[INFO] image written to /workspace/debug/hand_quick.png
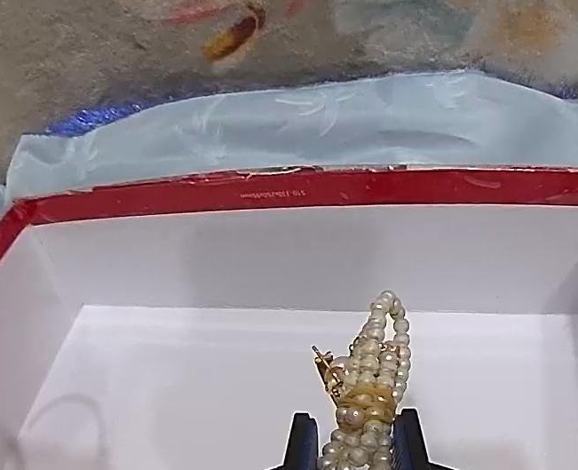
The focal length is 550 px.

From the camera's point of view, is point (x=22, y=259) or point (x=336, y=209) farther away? point (x=22, y=259)
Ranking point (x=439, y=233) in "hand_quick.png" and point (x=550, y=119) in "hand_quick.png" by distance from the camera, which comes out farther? point (x=550, y=119) in "hand_quick.png"
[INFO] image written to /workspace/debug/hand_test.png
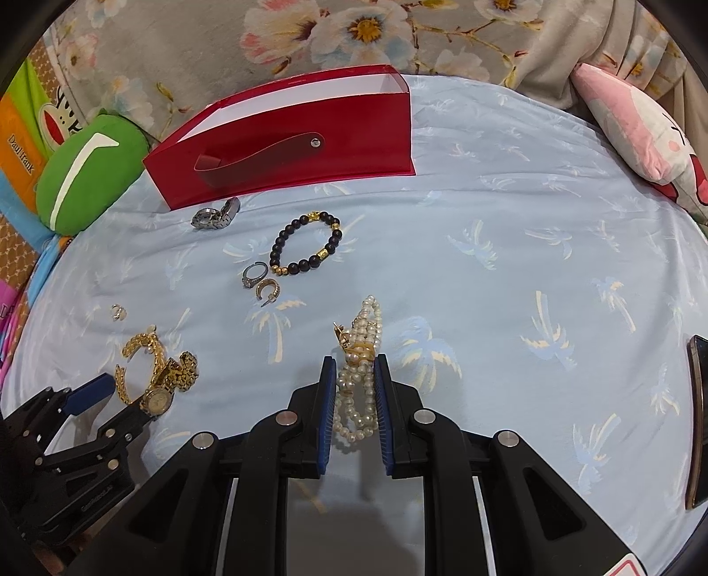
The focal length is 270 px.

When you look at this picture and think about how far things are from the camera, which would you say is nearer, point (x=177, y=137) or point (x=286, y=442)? point (x=286, y=442)
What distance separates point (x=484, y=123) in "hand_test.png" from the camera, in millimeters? 347
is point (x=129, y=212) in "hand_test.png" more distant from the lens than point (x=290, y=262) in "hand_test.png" yes
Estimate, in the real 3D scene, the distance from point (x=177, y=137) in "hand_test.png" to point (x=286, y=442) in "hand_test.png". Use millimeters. 432
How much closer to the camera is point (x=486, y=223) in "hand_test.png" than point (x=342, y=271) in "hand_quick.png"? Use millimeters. 63
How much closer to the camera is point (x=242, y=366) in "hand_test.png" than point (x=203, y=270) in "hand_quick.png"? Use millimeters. 135
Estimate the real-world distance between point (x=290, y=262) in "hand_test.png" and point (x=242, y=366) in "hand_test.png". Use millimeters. 87
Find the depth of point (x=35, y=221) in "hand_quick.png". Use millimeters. 299
